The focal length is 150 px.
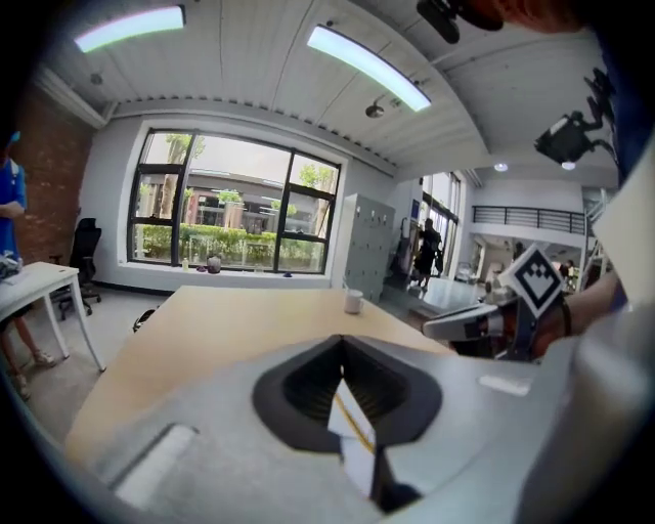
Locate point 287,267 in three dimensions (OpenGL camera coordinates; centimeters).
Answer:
(-76.9, -14.1, -254.1)

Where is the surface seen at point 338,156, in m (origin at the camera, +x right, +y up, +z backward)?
(0.094, 1.708, -2.260)

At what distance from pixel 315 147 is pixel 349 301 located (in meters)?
2.414

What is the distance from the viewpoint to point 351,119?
164.8cm

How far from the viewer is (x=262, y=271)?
7.430 feet

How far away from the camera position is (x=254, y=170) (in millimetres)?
2018

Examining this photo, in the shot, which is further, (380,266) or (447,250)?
(447,250)

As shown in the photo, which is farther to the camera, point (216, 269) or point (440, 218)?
point (440, 218)

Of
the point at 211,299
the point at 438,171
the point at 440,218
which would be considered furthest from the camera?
the point at 440,218

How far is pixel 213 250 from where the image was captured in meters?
1.982

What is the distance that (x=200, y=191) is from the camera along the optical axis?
1.728m

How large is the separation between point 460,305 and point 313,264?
291.1cm

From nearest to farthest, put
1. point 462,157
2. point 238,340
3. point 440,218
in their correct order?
1. point 238,340
2. point 462,157
3. point 440,218

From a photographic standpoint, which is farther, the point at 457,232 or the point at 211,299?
the point at 457,232

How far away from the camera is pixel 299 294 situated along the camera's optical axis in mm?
805

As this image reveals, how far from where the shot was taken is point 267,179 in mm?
2139

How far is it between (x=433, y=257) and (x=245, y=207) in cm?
353.8

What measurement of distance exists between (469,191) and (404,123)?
5.322 m

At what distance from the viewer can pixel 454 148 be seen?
1640mm

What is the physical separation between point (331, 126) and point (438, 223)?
4196 millimetres

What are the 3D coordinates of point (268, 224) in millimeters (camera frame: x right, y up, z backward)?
(-1006, 548, -2290)

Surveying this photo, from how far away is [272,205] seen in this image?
2261 mm

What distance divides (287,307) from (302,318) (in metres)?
0.106
